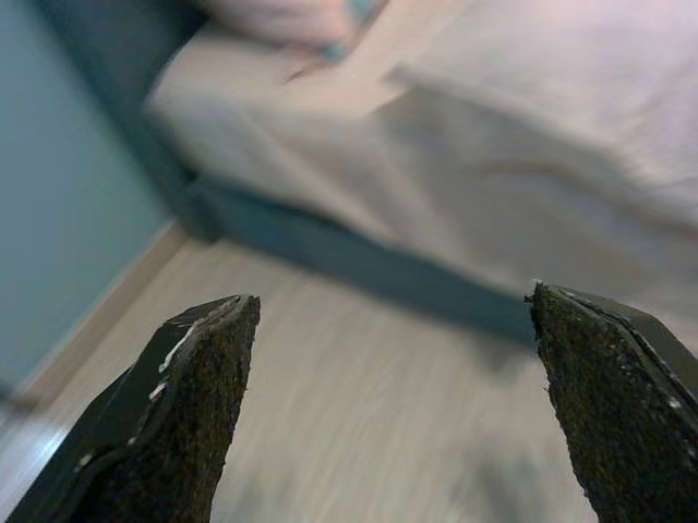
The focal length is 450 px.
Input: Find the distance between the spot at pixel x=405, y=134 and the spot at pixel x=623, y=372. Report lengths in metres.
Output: Just about 0.475 metres.
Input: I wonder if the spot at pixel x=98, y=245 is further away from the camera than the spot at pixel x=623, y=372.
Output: Yes
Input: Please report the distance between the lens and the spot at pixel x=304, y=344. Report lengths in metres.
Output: It's about 0.858 metres away.
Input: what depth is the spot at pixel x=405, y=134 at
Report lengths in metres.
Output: Depth: 0.516 metres.
